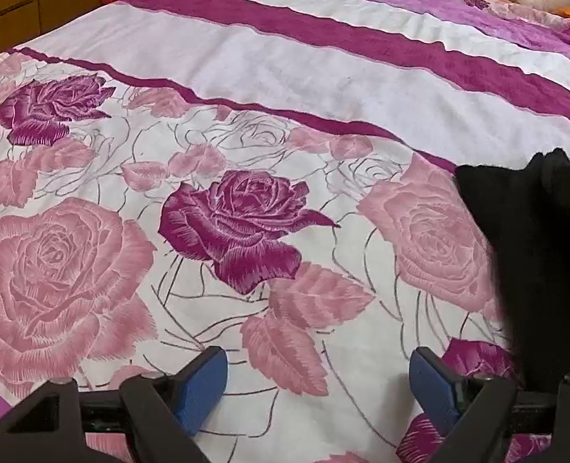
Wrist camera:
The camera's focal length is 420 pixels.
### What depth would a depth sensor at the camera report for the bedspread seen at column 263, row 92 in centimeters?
36.0cm

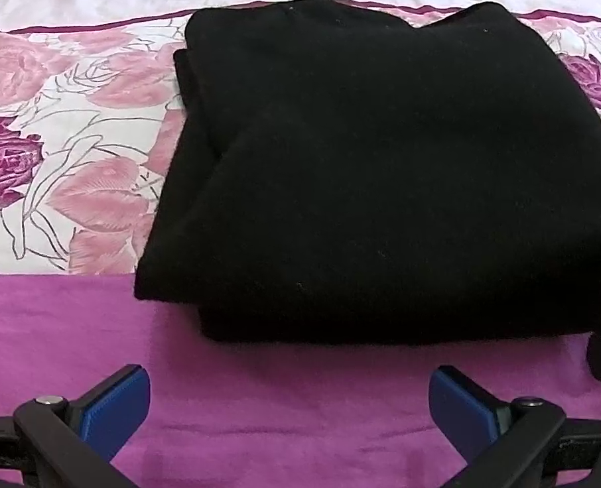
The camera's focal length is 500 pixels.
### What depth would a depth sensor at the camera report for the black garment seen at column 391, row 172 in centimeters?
17.7cm

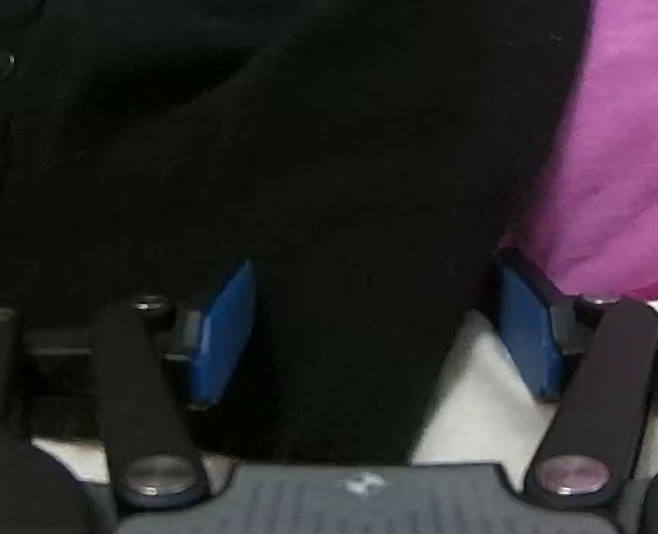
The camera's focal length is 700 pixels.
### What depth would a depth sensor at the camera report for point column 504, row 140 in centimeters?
14.1cm

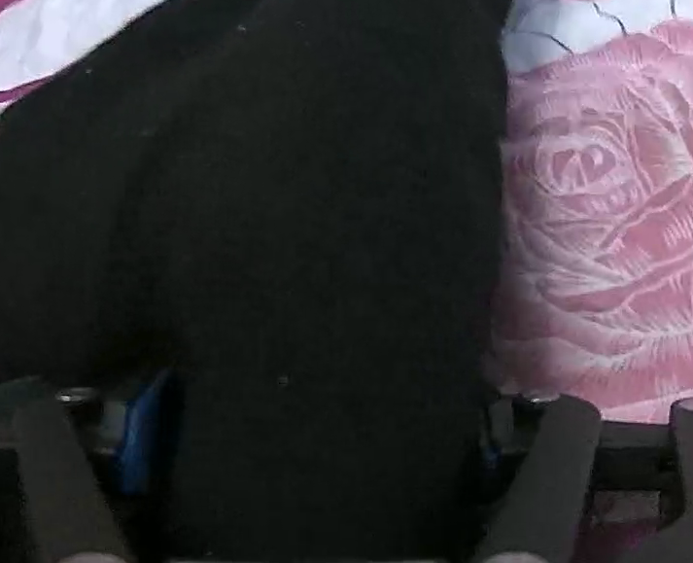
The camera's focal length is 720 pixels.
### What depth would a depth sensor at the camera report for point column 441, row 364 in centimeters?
10.5cm

